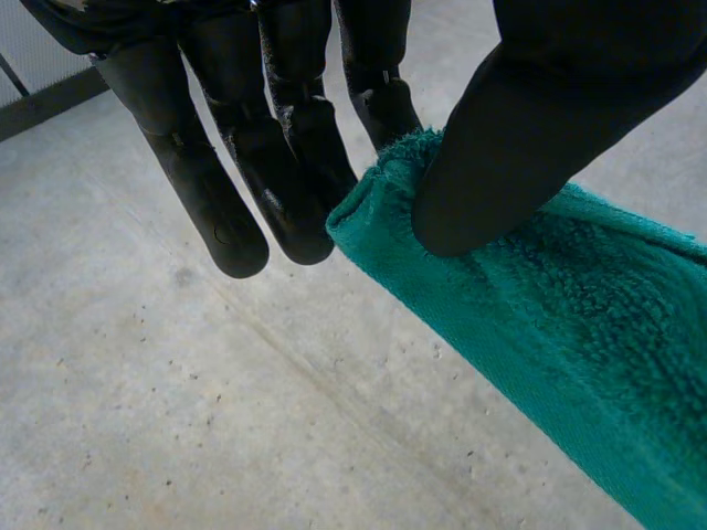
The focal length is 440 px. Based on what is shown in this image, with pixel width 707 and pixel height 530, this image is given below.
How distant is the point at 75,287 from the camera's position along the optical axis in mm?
868

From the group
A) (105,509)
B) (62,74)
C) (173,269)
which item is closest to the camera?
(105,509)

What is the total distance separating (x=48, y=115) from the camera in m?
1.16

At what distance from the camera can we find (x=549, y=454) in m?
0.68

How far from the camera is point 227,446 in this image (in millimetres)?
692

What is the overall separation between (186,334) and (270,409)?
22.1cm

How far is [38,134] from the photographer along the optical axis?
3.733 ft

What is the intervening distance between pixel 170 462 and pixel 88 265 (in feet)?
1.52

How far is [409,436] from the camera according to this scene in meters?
0.70

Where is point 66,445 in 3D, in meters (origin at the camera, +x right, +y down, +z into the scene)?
(-0.467, 0.287, 0.697)

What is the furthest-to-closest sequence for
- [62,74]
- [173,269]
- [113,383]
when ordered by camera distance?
1. [62,74]
2. [173,269]
3. [113,383]

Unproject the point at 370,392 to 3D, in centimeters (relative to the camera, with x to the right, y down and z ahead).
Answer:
(2.7, 21.1, 73.8)

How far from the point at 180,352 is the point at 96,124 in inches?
29.94

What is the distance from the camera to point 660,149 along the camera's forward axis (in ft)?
3.48

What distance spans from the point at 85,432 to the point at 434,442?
1.876 feet

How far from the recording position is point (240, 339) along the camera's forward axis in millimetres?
798

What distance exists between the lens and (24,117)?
44.51 inches

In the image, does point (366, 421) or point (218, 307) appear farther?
point (218, 307)

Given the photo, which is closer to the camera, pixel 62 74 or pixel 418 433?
pixel 418 433

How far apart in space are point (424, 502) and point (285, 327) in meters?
0.38

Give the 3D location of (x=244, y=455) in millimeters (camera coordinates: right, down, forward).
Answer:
(-174, 297, 684)

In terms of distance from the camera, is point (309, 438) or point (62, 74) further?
point (62, 74)

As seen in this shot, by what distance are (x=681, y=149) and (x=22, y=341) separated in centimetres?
151.2
